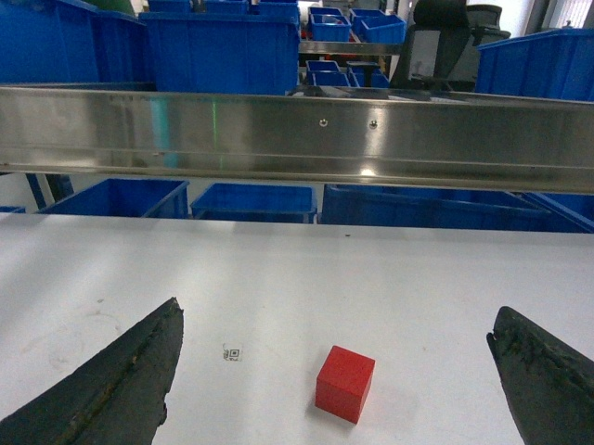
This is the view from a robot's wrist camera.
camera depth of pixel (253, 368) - 13 inches
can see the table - yes
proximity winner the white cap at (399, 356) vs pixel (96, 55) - not in this picture
